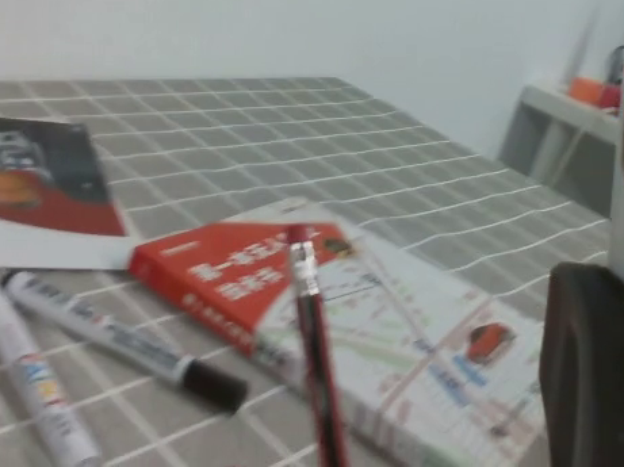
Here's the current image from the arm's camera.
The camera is 27 centimetres above the table.
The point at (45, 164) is 0 centimetres above the table.
